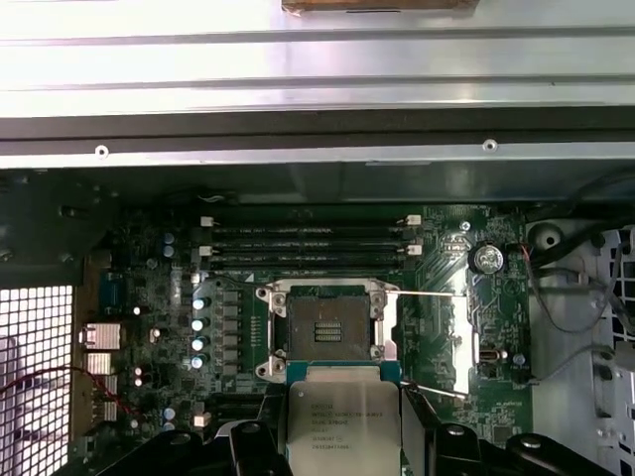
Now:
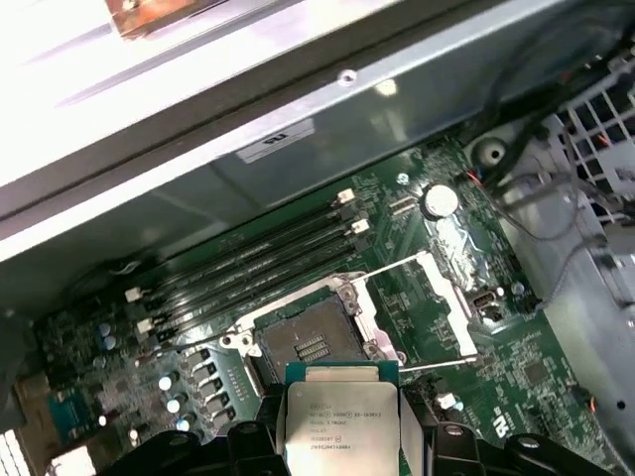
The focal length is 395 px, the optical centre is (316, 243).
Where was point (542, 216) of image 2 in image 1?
[566, 309]
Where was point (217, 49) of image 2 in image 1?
[357, 48]
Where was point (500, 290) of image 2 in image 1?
[504, 353]
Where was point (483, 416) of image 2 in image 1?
hidden
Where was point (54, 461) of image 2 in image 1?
[89, 325]
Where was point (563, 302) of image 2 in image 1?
[551, 388]
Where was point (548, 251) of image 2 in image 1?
[558, 340]
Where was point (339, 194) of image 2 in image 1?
[409, 216]
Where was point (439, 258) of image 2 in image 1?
[468, 304]
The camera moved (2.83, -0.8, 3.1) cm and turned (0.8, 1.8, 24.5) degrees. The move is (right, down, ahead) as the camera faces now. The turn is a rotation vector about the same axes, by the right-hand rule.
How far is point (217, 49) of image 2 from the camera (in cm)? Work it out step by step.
In image 1: (357, 48)
Lens distortion: small
Corrected for the turn = (357, 48) rotated by (-0.8, -1.8, -24.5) degrees = (262, 58)
Parallax in x = 262 - 217 = 45 px
Pixels from centre = 262 - 316 = -54 px
Depth = (focal length * move right - pixels from centre * move ahead) / parallax = (395 * 2.83 - (-54) * 3.1) / 45 = (1117.85 - (-167.4)) / 45 = 1285.25 / 45 = 28.6 cm
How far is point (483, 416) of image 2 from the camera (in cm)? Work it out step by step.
In image 1: hidden, so can't triangulate
Depth: about 24.4 cm
